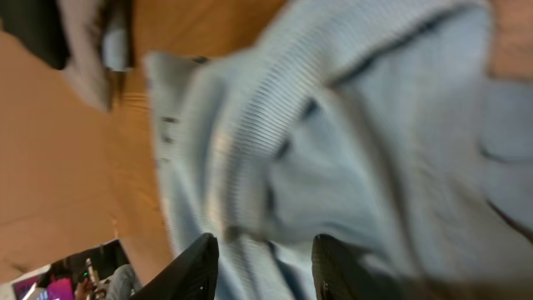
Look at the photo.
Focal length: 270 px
The displacement from the fingertips to the black garment located at (30, 16) in the end-effector frame is 30.4 centimeters left, 8.3 centimeters up and 31.2 centimeters forward.
